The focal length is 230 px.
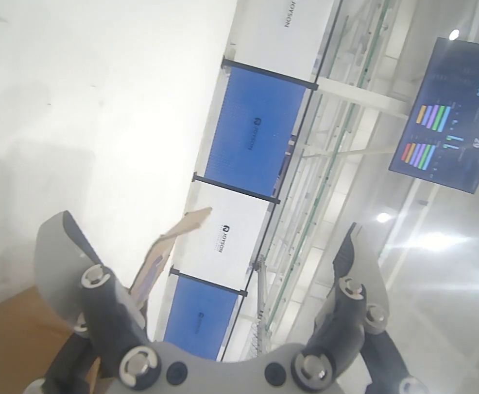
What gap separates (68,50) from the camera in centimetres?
13.9

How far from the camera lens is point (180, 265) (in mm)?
3308

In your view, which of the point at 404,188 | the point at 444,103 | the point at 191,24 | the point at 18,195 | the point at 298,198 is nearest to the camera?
the point at 18,195

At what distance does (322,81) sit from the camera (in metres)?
3.113

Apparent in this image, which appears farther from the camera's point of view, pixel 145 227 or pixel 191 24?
pixel 145 227

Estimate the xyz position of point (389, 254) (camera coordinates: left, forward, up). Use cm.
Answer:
(-260.2, 403.6, -100.4)

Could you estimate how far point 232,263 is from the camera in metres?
3.214

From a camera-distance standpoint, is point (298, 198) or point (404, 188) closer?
point (404, 188)

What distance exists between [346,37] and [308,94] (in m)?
1.737

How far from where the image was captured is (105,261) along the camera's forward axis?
260 mm

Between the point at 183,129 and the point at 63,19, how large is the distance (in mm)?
270

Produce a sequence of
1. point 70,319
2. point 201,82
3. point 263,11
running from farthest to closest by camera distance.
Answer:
point 263,11, point 201,82, point 70,319

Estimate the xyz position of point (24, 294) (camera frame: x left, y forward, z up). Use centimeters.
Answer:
(15.1, 14.4, -6.8)

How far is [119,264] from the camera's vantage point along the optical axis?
30.0 centimetres

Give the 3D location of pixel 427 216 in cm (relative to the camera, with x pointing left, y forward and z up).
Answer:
(-293.3, 363.8, -30.0)

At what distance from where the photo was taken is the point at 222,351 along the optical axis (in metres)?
3.473

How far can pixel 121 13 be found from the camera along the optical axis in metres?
0.174

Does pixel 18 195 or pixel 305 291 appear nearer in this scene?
pixel 18 195

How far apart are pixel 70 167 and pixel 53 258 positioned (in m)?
0.113

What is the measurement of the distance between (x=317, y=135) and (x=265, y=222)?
218.3 centimetres

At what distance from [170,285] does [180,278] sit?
206 mm

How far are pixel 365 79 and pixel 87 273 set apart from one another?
4.492 m

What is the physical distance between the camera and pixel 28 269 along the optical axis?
0.151m
